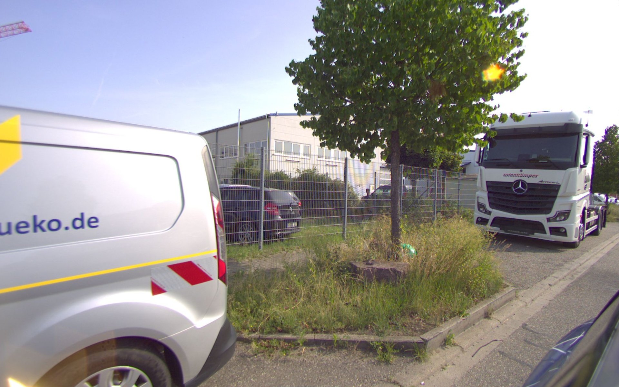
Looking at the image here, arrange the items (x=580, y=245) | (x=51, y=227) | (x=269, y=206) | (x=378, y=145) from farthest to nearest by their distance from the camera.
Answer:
(x=580, y=245), (x=269, y=206), (x=378, y=145), (x=51, y=227)

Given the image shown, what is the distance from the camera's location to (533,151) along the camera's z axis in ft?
29.1

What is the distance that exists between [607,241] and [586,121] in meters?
4.47

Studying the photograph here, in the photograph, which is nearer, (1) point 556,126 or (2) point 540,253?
(2) point 540,253

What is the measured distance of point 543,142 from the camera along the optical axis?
28.1ft

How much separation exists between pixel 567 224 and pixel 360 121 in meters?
7.01

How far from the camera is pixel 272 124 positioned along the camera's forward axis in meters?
26.8

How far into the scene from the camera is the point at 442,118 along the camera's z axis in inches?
162

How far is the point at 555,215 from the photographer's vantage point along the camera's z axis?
27.3 ft

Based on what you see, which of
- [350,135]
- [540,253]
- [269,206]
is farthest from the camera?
[540,253]

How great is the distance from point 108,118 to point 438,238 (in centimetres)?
539

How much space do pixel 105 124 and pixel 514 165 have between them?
33.1 feet

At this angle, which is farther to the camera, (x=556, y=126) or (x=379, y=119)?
(x=556, y=126)

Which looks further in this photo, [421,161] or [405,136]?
[421,161]

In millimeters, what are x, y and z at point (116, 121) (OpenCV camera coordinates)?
(-1013, -355, 1718)

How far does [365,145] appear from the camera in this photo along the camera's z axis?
18.5 feet

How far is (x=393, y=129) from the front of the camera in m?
4.88

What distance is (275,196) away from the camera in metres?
7.19

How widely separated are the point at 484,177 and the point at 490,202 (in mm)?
755

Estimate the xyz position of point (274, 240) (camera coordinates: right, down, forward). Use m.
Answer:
(-0.78, 1.22, 8.03)

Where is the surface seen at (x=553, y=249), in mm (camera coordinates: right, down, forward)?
(6314, 1462, 8158)

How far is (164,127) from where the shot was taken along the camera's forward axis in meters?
2.11

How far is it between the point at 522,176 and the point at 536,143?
912 millimetres
